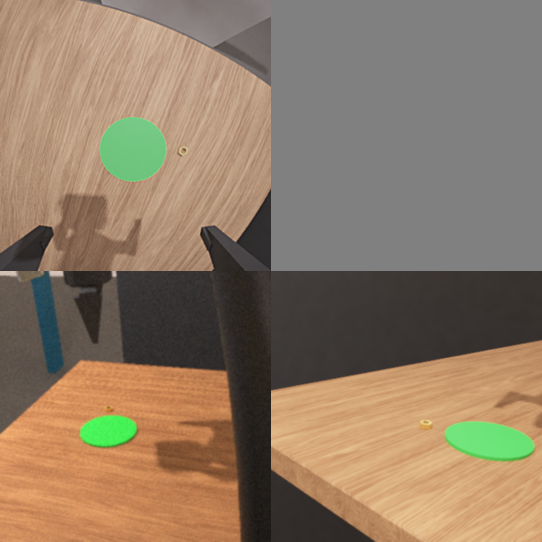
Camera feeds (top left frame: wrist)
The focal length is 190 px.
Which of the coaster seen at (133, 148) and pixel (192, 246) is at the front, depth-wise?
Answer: The coaster seen at (133, 148)
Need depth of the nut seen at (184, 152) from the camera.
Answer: 0.275m
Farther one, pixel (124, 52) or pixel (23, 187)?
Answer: Pixel (23, 187)
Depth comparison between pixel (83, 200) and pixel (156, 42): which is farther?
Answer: Pixel (83, 200)
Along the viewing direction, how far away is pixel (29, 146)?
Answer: 0.274m
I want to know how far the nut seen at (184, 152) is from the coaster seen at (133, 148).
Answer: 0.077m
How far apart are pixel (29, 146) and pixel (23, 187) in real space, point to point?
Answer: 0.082m
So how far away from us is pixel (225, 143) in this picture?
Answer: 0.278m
